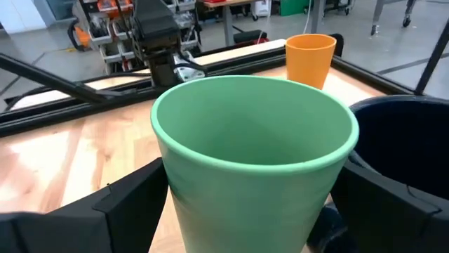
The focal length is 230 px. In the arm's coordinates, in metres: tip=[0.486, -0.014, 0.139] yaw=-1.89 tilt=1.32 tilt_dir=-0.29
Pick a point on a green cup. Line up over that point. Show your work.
Green cup: at (257, 134)
Spot straight below the gripper: below the picture
Gap right in the picture: about 0.007 m
Gap up in the picture: about 0.026 m
Picture right, in the arm's axes = (cos(yaw), sin(yaw)) = (cos(-1.89), sin(-1.89)) = (-0.314, -0.949)
Picture up, in the arm's axes = (-sin(yaw), cos(yaw)) = (0.949, -0.314)
Move = gap right * picture right + gap up * picture up = 0.007 * (-0.314, -0.949) + 0.026 * (0.949, -0.314) = (0.022, -0.015) m
New position = tip + move = (0.486, -0.014) + (0.022, -0.015) = (0.508, -0.029) m
Length of the move = sqrt(0.022^2 + (-0.015)^2) = 0.027 m
Lined up before moving (within 0.02 m)? 0.027 >= 0.02, so no
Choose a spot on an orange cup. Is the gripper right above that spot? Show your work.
Orange cup: at (304, 60)
Spot straight below the gripper: below the picture
Gap right in the picture: about 0.108 m
Gap up in the picture: about 0.274 m
Picture right, in the arm's axes = (cos(yaw), sin(yaw)) = (cos(-1.89), sin(-1.89)) = (-0.314, -0.949)
Picture up, in the arm's axes = (-sin(yaw), cos(yaw)) = (0.949, -0.314)
Move = gap right * picture right + gap up * picture up = 0.108 * (-0.314, -0.949) + 0.274 * (0.949, -0.314) = (0.226, -0.189) m
New position = tip + move = (0.486, -0.014) + (0.226, -0.189) = (0.712, -0.203) m
Length of the move = sqrt(0.226^2 + (-0.189)^2) = 0.295 m
Lined up (within 0.02 m)? 0.295 >= 0.02, so no
